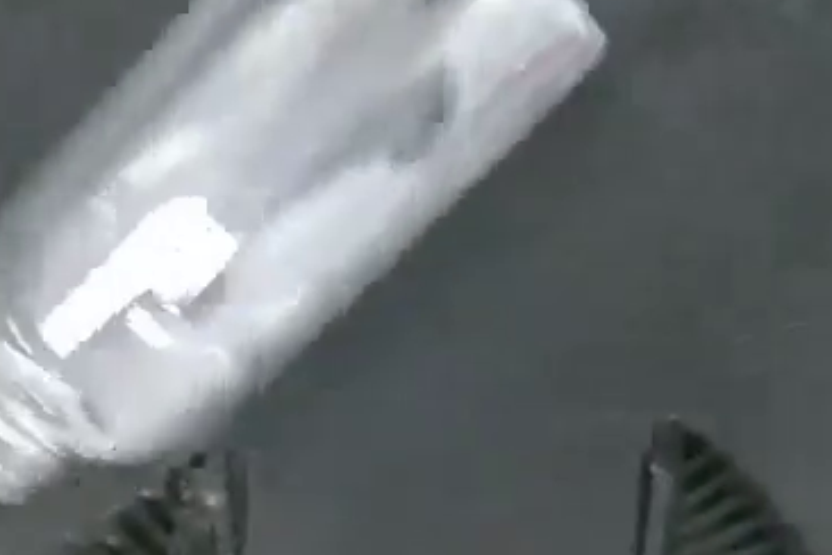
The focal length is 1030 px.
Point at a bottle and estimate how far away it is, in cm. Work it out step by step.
Location: (387, 35)
Endpoints: (122, 82), (345, 306)
Apparent size = √((345 − 122)² + (306 − 82)²) = 316 px
True size ≈ 5.0 cm
Depth = focal length × true size / apparent size = 1030 × 5.0 / 316 = 16.3 cm
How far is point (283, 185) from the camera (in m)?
0.158
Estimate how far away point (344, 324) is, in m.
0.178
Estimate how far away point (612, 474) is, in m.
0.196
